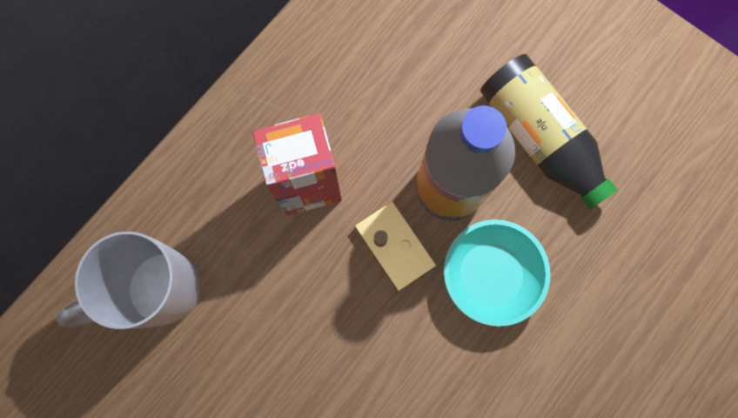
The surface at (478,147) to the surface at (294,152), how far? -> Approx. 14 centimetres.
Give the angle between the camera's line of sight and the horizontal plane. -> Approx. 79 degrees.
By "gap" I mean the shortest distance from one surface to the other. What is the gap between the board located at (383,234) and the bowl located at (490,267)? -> Approx. 1 centimetre.
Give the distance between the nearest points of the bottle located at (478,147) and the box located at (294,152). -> Approx. 7 centimetres.
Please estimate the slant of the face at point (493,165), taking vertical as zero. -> Approx. 30 degrees.
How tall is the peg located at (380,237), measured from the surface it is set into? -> Approx. 2 centimetres.
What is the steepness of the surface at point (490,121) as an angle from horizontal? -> Approx. 0 degrees.
